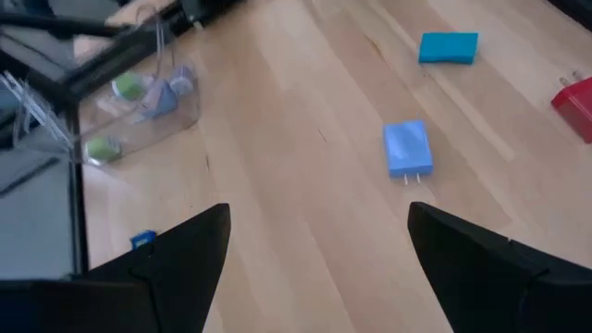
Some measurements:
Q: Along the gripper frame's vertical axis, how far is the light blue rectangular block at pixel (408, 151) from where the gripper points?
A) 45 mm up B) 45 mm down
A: B) 45 mm down
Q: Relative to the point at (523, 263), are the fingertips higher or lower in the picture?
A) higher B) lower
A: A) higher
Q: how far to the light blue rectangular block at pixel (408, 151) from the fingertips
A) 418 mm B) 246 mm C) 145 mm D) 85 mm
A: B) 246 mm
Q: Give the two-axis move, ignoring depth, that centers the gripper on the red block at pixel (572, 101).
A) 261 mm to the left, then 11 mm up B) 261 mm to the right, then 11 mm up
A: B) 261 mm to the right, then 11 mm up
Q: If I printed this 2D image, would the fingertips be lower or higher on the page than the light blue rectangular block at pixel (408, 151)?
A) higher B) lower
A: B) lower
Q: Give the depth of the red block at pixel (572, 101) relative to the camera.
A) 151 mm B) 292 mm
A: B) 292 mm
